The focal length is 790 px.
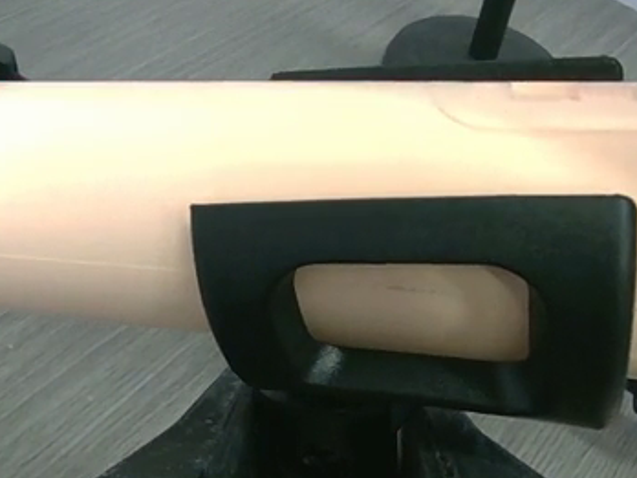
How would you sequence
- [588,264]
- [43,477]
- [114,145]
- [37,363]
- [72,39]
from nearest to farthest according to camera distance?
[588,264] < [114,145] < [43,477] < [37,363] < [72,39]

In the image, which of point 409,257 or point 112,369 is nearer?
point 409,257

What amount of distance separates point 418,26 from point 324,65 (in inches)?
2.47

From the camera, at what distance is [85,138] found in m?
0.095

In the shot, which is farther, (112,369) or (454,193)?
(112,369)

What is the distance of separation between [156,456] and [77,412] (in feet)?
0.702

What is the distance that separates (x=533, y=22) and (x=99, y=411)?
38.9cm

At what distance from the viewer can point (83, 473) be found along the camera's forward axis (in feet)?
0.915

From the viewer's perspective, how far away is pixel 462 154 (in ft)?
0.260

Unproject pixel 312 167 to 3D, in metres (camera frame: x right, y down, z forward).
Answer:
(-0.001, -0.007, 0.084)

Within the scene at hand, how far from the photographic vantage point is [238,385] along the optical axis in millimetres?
128

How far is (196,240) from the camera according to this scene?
0.083 meters

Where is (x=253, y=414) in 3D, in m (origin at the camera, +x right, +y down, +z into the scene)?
(-0.009, 0.026, 0.115)

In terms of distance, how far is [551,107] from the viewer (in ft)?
0.263

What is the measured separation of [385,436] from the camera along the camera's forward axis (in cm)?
11.1

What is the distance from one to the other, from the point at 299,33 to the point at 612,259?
0.439m

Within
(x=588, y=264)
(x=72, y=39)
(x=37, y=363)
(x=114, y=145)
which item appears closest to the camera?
(x=588, y=264)

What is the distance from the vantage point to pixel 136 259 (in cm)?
9.2

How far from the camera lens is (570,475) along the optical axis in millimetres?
301

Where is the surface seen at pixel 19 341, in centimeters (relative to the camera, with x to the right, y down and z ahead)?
(-11.8, 4.1, 31.5)

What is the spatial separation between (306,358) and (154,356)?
241mm

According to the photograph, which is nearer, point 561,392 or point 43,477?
point 561,392
